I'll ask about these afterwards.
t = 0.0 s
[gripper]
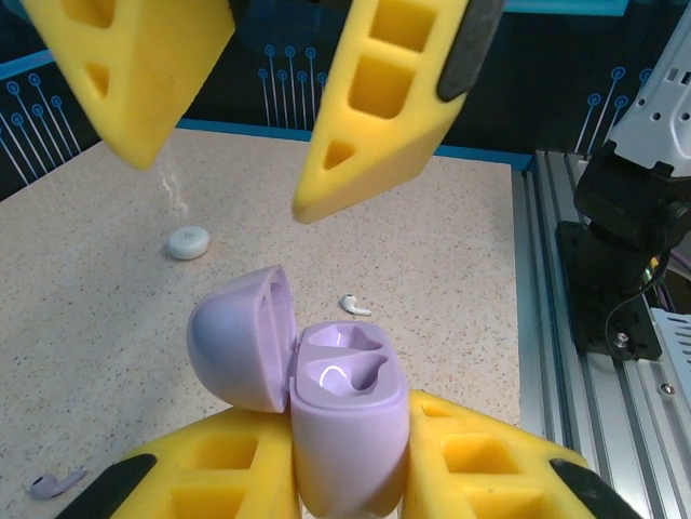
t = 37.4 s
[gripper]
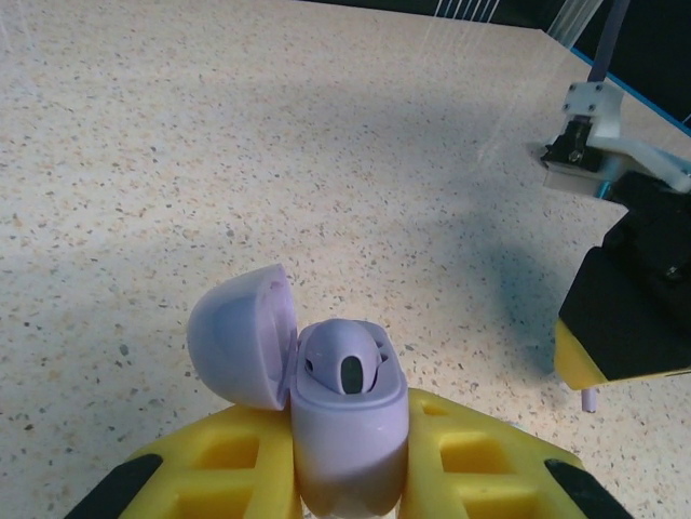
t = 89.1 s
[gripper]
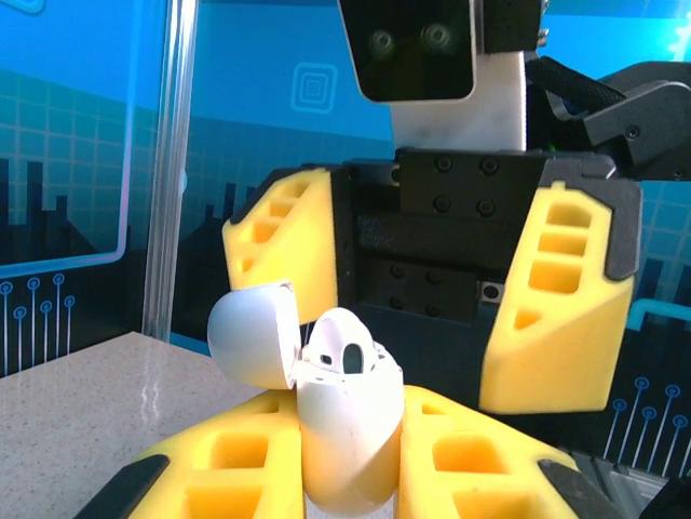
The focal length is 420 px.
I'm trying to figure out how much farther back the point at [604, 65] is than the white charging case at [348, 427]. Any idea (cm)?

approximately 48.3 centimeters

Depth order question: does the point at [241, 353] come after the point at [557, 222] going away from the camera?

no

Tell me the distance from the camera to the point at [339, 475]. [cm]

approximately 7.3 centimeters

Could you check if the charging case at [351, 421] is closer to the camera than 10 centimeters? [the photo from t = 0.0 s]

yes

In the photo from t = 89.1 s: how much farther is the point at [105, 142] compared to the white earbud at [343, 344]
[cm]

approximately 57.9 centimeters

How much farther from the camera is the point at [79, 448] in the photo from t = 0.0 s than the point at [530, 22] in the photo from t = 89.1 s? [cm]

20.1 centimeters

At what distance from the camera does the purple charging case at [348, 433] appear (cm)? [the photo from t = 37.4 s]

approximately 6.5 centimeters

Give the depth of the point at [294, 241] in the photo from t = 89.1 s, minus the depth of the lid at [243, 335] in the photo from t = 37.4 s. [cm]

6.8 centimeters

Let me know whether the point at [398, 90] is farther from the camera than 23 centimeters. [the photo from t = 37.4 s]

yes

